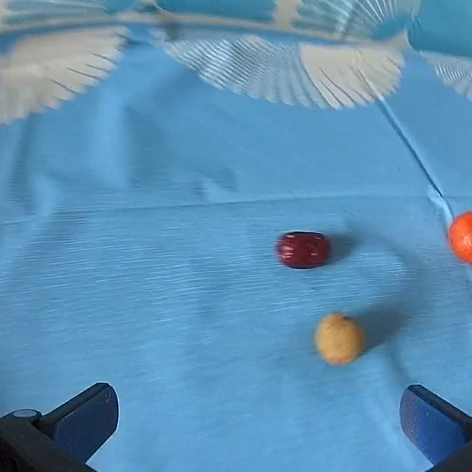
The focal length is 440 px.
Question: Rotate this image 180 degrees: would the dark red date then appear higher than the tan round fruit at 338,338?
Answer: no

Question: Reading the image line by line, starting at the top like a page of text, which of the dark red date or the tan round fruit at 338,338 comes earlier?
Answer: the dark red date

